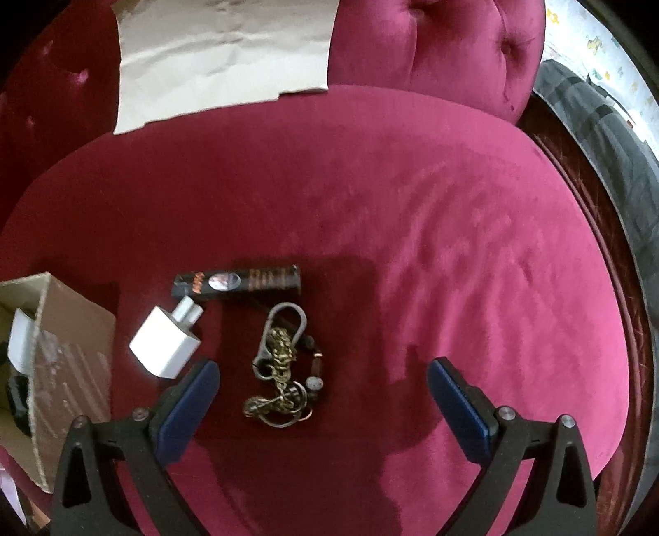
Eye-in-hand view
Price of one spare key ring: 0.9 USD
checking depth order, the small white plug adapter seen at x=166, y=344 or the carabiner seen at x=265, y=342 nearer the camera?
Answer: The small white plug adapter
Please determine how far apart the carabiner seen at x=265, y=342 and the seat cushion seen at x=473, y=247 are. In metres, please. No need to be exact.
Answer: ~0.16 m
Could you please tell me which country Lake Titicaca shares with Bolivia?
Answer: Peru
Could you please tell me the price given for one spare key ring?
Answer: 0.9 USD
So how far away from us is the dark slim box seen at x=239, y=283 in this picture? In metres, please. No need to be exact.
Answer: ~0.14 m
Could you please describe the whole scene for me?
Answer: A gripper with blue pads is held over a chair upholstered in reddish-pink velvet. On the seat are a white plug adapter, a slim dark item with printing on it, and a metal clip with chain and rings. An open cardboard box holding a few things is at the left, and a pale sheet of paper or card is near the buttoned backrest.
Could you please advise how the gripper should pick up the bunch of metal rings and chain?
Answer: Grip it firmly by the metal clip and lift slowly so the dangling parts don't snag.
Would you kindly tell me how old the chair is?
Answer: I'm sorry, but the chair's age can't be told from a photo.
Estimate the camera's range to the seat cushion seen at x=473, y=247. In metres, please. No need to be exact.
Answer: ~0.17 m
